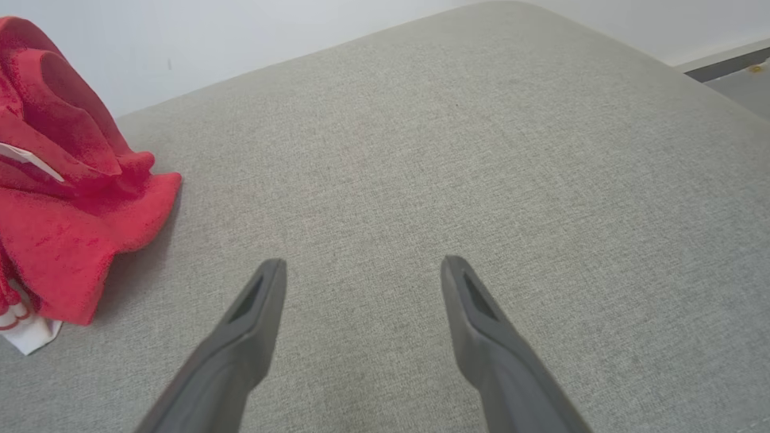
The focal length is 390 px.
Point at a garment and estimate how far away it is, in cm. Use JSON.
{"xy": [4, 174], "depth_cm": 19.3}
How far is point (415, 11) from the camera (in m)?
0.599
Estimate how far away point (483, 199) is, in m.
0.229
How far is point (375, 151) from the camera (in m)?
0.273
